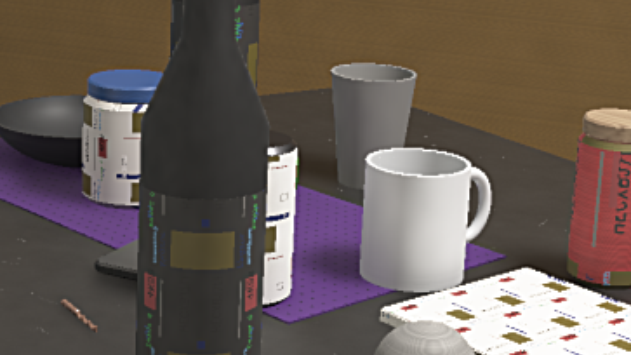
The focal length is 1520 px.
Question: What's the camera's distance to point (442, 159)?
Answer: 121.9 cm

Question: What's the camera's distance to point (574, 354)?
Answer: 104.6 cm

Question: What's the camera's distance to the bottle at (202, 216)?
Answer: 87.2 cm

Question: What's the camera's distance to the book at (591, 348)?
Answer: 105.7 cm

